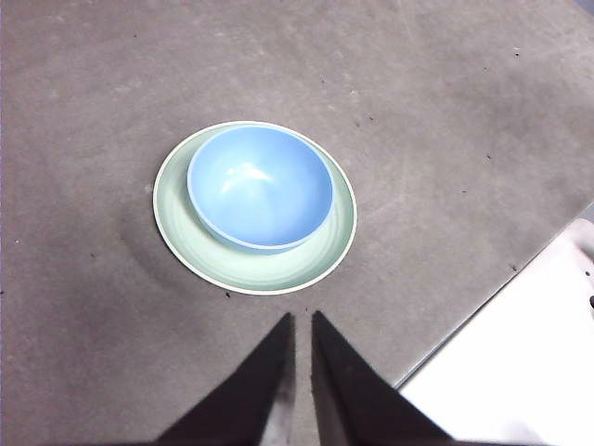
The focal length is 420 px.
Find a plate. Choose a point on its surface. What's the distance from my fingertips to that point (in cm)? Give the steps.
Where the fingertips would meet: at (307, 324), depth ≈ 12.3 cm
Plate: at (248, 273), depth ≈ 39.3 cm
Ahead = object depth - fingertip depth = 39.3 - 12.3 = 27.0 cm
Right of the fingertips ≈ -5.3 cm
Down from the fingertips ≈ 1.7 cm
Distance = √(ahead² + right² + down²) = √(27.0² + (-5.3)² + 1.7²) = 27.6 cm
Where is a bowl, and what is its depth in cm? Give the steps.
Position in the image: (261, 186)
Opposite edges: (199, 219), (320, 158)
Apparent size = √((320 - 199)² + (219 - 158)²) = 136 px
True size ≈ 13.8 cm
Distance from the camera = focal length × true size / apparent size = 420 × 13.8 / 136 = 42.6 cm
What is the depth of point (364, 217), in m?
0.464
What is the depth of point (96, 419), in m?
0.315
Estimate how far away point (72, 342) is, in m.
0.337
